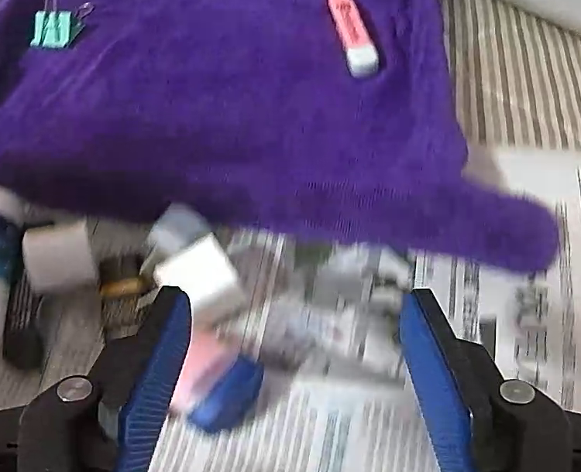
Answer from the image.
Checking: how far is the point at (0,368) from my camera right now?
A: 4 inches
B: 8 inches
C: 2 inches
B
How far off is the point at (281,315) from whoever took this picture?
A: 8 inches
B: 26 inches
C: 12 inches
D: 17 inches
A
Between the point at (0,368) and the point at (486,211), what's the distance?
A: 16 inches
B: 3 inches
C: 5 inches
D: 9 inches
D
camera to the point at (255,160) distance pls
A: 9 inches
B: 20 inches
A
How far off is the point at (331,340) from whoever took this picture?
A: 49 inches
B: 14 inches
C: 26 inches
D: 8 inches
D
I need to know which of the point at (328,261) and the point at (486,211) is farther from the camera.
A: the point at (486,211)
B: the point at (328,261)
B
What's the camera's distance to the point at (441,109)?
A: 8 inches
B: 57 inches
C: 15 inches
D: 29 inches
A
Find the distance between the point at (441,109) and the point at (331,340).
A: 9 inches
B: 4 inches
B
